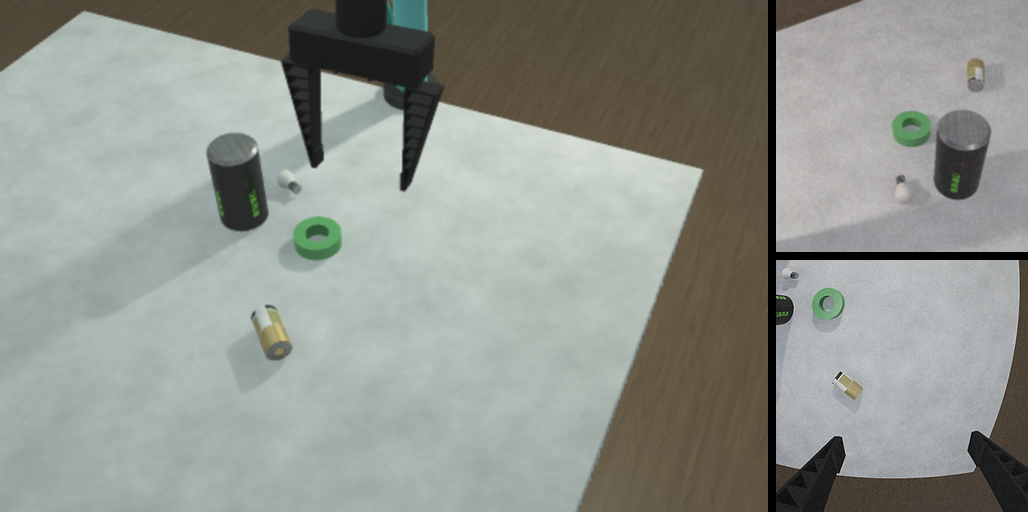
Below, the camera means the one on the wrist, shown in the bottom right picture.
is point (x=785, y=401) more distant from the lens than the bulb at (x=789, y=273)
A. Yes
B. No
A. Yes
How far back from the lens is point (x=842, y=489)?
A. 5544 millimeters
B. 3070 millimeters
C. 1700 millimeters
C. 1700 millimeters
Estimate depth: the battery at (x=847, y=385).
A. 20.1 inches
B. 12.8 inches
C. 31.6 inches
B. 12.8 inches
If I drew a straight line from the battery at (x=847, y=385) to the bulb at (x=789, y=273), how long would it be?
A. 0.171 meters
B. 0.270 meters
B. 0.270 meters
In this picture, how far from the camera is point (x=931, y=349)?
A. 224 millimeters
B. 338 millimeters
B. 338 millimeters
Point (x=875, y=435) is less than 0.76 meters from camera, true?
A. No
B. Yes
B. Yes
